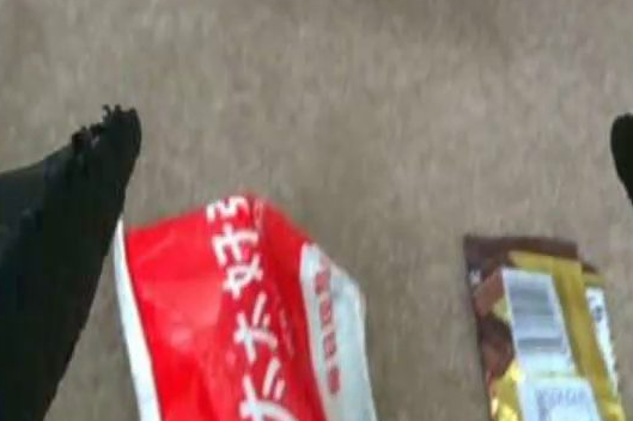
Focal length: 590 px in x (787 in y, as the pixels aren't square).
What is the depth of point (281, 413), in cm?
21.1
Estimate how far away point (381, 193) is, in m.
0.289
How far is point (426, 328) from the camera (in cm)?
26.8
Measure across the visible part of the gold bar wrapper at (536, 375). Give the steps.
Actual size ≈ 5.7 cm
Edge pixels: (488, 385), (609, 362)
Size in pixels = √((609 − 488)² + (385 − 362)²) = 123 px
